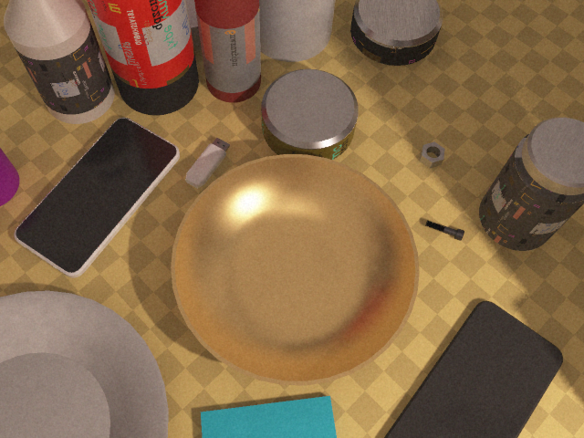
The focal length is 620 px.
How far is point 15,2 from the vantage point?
0.46m

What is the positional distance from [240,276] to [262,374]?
0.306 feet

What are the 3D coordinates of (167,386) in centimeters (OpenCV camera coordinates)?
(-9.4, 12.6, 46.8)

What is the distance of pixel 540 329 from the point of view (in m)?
0.50

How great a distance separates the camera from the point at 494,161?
563mm

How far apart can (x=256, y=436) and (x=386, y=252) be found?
0.566ft

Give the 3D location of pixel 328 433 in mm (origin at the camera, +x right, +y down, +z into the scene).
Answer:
(26, 155, 449)

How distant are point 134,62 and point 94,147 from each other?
0.292 feet

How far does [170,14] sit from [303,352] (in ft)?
0.91

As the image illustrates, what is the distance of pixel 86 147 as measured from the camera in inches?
21.95

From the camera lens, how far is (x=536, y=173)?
1.430 ft

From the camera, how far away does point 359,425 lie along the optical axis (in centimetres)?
46.1

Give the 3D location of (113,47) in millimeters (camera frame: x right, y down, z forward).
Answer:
(-144, -138, 500)

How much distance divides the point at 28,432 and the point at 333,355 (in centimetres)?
22.8

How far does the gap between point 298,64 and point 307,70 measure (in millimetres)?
51

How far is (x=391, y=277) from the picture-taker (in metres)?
0.49

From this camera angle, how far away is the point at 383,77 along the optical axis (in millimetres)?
602

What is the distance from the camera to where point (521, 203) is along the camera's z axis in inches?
18.25
